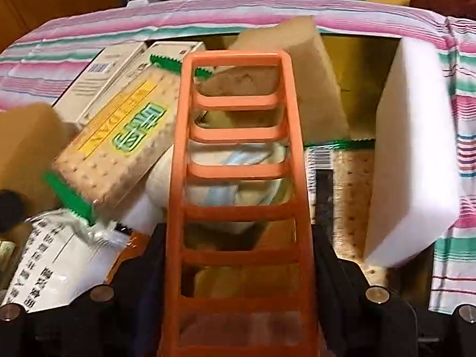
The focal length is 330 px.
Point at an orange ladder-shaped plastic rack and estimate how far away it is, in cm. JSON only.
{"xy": [299, 253], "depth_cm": 9.8}
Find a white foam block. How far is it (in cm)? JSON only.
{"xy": [417, 172], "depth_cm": 9.3}
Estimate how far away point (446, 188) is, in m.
0.087
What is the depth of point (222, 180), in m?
0.121
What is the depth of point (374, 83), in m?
0.206
